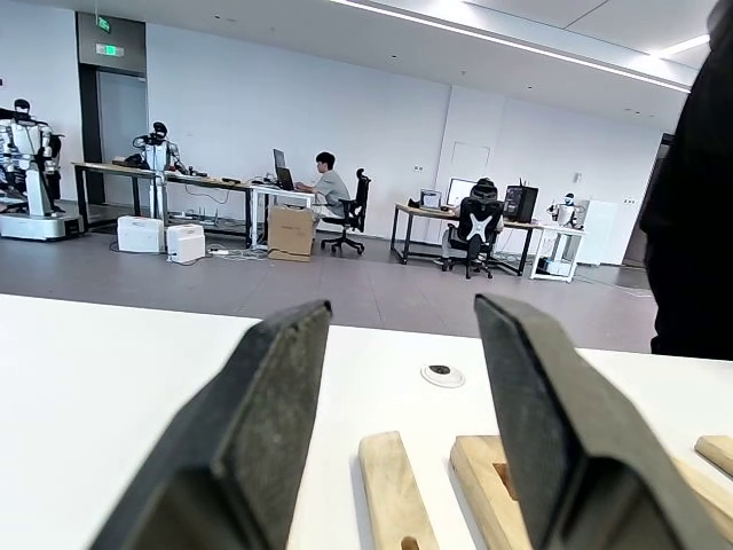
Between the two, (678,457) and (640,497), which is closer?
(640,497)

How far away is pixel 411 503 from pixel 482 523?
56 millimetres

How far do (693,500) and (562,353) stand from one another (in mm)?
26

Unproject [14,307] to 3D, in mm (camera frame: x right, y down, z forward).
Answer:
(-480, 18, 446)

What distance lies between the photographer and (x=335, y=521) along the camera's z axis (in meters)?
0.24

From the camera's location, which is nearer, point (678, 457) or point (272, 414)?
point (272, 414)

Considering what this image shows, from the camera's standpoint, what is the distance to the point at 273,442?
2.50 inches

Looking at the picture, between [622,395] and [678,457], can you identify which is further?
[678,457]

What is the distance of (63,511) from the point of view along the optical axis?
222 mm

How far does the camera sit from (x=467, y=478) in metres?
0.28

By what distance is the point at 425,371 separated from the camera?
0.46m

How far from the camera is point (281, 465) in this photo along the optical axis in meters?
0.07

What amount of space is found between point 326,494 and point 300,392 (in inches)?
8.85

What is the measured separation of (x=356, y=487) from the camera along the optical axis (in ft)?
0.88

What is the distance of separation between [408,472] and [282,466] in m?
0.22

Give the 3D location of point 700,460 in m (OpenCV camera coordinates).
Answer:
(0.332, 0.175, 0.358)

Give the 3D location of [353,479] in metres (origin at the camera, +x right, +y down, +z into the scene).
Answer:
(-0.024, 0.147, 0.275)

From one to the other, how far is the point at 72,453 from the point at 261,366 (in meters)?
0.32

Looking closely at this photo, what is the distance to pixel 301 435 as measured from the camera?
75 millimetres

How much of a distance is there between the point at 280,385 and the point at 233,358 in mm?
10

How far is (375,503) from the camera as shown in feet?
0.76
